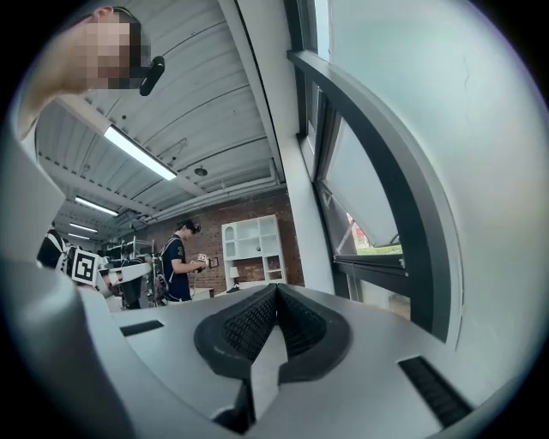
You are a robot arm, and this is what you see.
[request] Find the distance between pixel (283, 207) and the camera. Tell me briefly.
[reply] About 2.5 metres.
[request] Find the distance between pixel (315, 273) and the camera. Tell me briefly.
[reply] About 1.0 metres.
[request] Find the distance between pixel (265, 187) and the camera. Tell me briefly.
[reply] About 2.4 metres.
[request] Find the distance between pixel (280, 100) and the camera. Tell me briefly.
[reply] About 1.0 metres.
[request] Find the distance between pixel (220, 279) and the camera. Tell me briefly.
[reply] About 2.3 metres.
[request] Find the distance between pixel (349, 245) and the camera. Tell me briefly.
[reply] About 1.0 metres.
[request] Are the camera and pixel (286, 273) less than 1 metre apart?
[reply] No
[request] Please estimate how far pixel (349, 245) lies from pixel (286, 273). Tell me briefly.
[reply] ~1.4 metres
